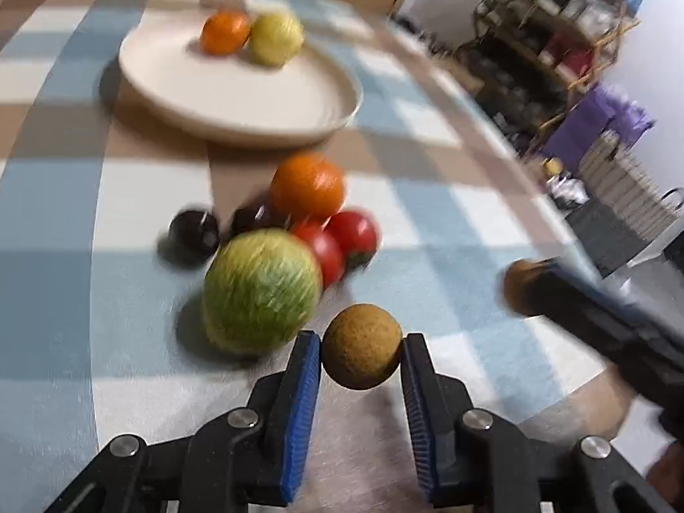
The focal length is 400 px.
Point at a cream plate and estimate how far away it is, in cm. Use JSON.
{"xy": [241, 109], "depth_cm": 27.2}
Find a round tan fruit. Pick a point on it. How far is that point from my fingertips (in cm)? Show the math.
Where the fingertips would meet: pixel (359, 343), depth ≈ 13.1 cm
Round tan fruit: pixel (362, 347), depth ≈ 11.9 cm
Forward = object depth − fingertip depth = 11.9 − 13.1 = -1.2 cm
Right of the fingertips ≈ 0.1 cm
Down from the fingertips ≈ -0.2 cm
Straight-line distance = √(forward² + right² + down²) = √((-1.2)² + 0.1² + (-0.2)²) = 1.2 cm
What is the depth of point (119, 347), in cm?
13.7
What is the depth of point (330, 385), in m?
0.171
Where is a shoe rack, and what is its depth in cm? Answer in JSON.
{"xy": [556, 33], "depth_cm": 135.5}
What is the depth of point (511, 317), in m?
0.256
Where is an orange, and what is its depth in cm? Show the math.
Position in the image: (306, 186)
Edges: (280, 165), (336, 212)
Size in pixels = √((336 − 280)² + (212 − 165)²) = 73 px
True size ≈ 4.0 cm
Distance = focal length × true size ÷ size in pixels = 400 × 4.0 ÷ 73 = 21.9 cm
